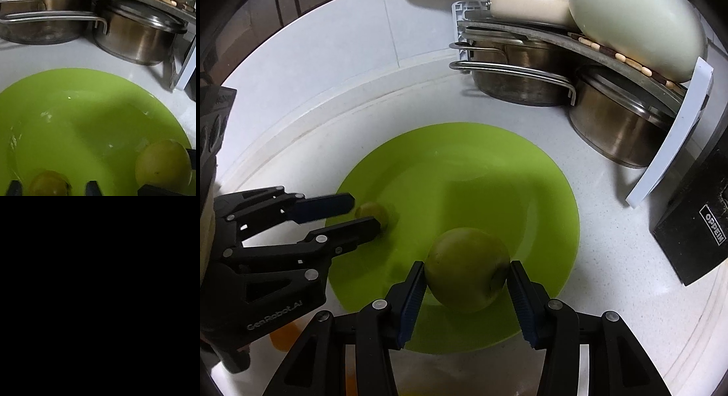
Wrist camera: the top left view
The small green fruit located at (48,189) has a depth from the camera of 0.113m.
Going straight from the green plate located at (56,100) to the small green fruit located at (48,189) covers 0.113m.
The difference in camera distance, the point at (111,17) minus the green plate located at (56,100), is 0.086m.
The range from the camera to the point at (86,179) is 0.151m.
